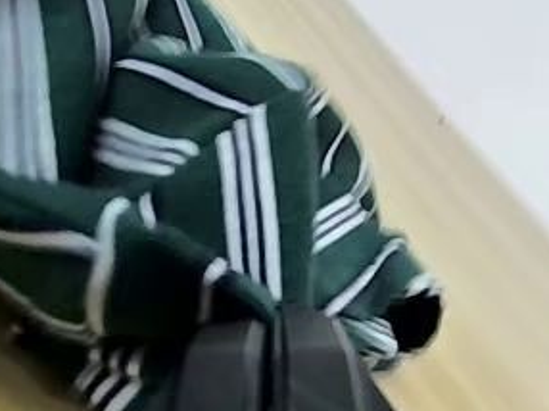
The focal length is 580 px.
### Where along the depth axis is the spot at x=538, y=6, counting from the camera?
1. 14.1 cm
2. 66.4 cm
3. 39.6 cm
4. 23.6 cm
2.

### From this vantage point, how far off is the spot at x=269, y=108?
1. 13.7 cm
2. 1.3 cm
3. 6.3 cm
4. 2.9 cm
1.

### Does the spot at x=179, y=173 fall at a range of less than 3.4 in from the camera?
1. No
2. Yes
1.

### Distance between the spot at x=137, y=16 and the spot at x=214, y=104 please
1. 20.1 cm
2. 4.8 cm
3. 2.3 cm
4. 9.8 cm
2.

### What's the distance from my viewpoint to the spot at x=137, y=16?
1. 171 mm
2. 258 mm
1.

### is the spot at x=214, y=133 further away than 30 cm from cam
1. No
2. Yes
1.

